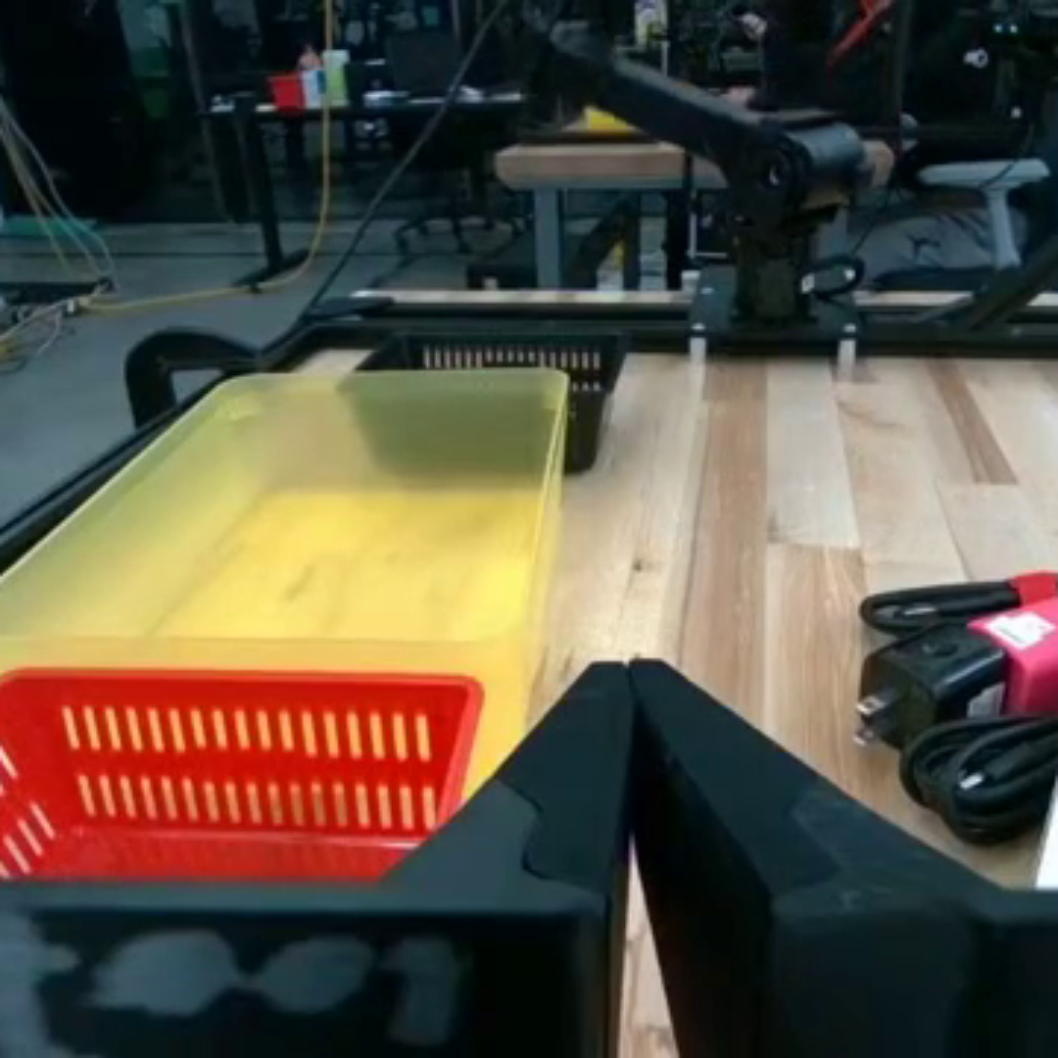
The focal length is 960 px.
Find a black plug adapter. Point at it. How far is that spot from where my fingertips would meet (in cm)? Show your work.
Where the fingertips would meet: pixel (638, 705), depth ≈ 11.0 cm
Black plug adapter: pixel (938, 665), depth ≈ 31.3 cm
Ahead = object depth − fingertip depth = 31.3 − 11.0 = 20.3 cm
Right of the fingertips ≈ 11.8 cm
Down from the fingertips ≈ 2.3 cm
Distance = √(ahead² + right² + down²) = √(20.3² + 11.8² + 2.3²) = 23.6 cm
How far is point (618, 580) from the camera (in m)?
0.435
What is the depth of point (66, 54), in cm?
425.6
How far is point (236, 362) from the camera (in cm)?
68.1
